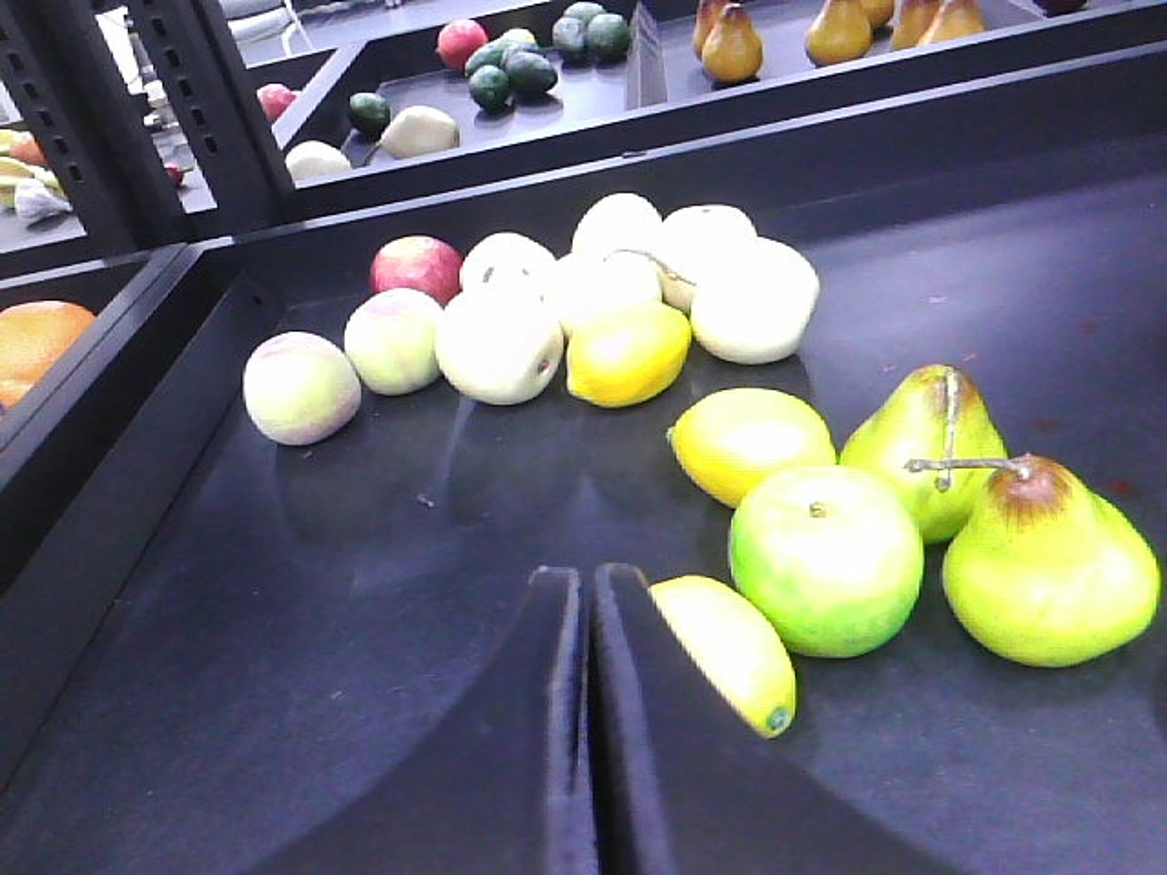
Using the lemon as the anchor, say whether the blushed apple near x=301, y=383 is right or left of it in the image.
Left.

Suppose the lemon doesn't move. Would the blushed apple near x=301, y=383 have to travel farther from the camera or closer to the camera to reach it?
Closer.

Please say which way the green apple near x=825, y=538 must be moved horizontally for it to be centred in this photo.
Left.

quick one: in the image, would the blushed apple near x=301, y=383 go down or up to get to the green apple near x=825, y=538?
Down.

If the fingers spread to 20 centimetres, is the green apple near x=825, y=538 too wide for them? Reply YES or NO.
NO.

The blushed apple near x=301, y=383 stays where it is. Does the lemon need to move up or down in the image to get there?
Up.

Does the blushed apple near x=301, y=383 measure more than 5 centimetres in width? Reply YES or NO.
YES.

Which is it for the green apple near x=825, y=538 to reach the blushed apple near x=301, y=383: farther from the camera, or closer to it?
Farther.

